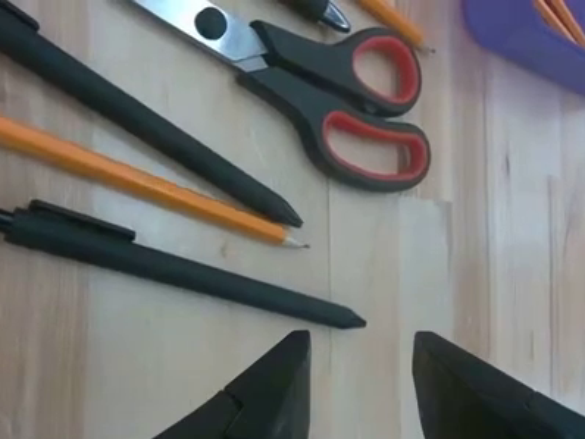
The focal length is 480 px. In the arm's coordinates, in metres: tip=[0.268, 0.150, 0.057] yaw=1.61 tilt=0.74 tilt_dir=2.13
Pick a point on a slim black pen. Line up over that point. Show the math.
Slim black pen: at (165, 265)
Where the gripper would land: (215, 315)
Gap right in the picture ≈ -0.020 m
Gap up in the picture ≈ 0.019 m
Picture right, in the arm's axes = (cos(yaw), sin(yaw)) = (cos(1.61), sin(1.61)) = (-0.039, 0.999)
Picture up, in the arm's axes = (-sin(yaw), cos(yaw)) = (-0.999, -0.039)
Move = gap right × picture right + gap up × picture up = -0.020 × (-0.039, 0.999) + 0.019 × (-0.999, -0.039) = (-0.018, -0.021) m
Goal = tip + move = (0.268, 0.150) + (-0.018, -0.021) = (0.250, 0.129) m
Length of the move = √((-0.018)² + (-0.021)²) = 0.028 m
Lined up already (within 0.02 m)? 0.028 ≥ 0.02, so no
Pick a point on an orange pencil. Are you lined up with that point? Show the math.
Orange pencil: at (68, 147)
Where the gripper would land: (215, 315)
Gap right in the picture ≈ -0.047 m
Gap up in the picture ≈ 0.053 m
Picture right, in the arm's axes = (cos(yaw), sin(yaw)) = (cos(1.61), sin(1.61)) = (-0.039, 0.999)
Picture up, in the arm's axes = (-sin(yaw), cos(yaw)) = (-0.999, -0.039)
Move = gap right × picture right + gap up × picture up = -0.047 × (-0.039, 0.999) + 0.053 × (-0.999, -0.039) = (-0.051, -0.049) m
Goal = tip + move = (0.268, 0.150) + (-0.051, -0.049) = (0.217, 0.101) m
Length of the move = √((-0.051)² + (-0.049)²) = 0.071 m
Lined up (within 0.02 m)? 0.071 ≥ 0.02, so no
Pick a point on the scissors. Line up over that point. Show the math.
Scissors: at (332, 102)
Where the gripper would land: (215, 315)
Gap right in the picture ≈ 0.049 m
Gap up in the picture ≈ 0.084 m
Picture right, in the arm's axes = (cos(yaw), sin(yaw)) = (cos(1.61), sin(1.61)) = (-0.039, 0.999)
Picture up, in the arm's axes = (-sin(yaw), cos(yaw)) = (-0.999, -0.039)
Move = gap right × picture right + gap up × picture up = 0.049 × (-0.039, 0.999) + 0.084 × (-0.999, -0.039) = (-0.086, 0.046) m
Goal = tip + move = (0.268, 0.150) + (-0.086, 0.046) = (0.182, 0.196) m
Length of the move = √((-0.086)² + 0.046²) = 0.098 m
Lined up already (within 0.02 m)? 0.098 ≥ 0.02, so no
